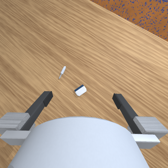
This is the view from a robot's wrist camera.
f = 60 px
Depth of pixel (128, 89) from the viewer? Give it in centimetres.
19.8 cm
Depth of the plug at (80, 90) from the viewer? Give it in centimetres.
19.5 cm
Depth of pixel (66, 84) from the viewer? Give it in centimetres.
21.0 cm
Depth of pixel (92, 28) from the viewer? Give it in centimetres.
24.0 cm
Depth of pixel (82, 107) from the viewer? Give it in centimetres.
19.6 cm
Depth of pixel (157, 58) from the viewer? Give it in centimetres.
20.9 cm
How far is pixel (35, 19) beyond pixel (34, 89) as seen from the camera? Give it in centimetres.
4.8 cm
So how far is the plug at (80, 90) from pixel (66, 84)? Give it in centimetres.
5.3 cm
